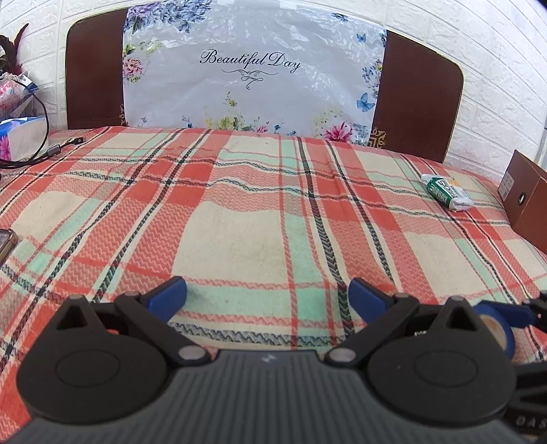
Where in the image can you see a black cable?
(45,155)

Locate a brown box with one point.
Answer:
(527,195)

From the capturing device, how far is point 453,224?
0.252m

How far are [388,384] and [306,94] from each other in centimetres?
43.7

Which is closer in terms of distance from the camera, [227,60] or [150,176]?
[150,176]

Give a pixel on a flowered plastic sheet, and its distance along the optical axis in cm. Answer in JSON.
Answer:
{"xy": [253, 72], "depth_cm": 37.7}

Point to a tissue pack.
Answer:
(21, 137)

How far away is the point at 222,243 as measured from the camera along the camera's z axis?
0.593 ft

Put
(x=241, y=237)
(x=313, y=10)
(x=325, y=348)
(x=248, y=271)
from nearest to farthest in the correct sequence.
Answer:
(x=325, y=348) < (x=248, y=271) < (x=241, y=237) < (x=313, y=10)

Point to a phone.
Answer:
(5, 244)

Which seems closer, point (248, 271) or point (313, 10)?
point (248, 271)

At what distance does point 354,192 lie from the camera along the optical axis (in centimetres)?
27.1

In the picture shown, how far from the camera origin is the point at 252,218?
207 millimetres

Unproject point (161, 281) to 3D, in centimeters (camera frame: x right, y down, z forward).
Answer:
(-6.5, 3.7, 14.6)

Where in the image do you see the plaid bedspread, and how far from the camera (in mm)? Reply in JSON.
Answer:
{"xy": [239, 212], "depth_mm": 212}

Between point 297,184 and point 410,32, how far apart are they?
0.414 meters

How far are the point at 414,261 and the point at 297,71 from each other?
349mm

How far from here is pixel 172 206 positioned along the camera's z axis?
0.691ft

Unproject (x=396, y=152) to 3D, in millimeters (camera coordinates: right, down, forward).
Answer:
(245, -128, 427)

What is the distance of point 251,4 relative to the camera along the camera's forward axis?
308 millimetres

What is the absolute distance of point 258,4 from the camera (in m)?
0.309

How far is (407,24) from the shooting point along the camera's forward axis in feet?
1.061

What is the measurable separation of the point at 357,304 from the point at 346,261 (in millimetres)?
56
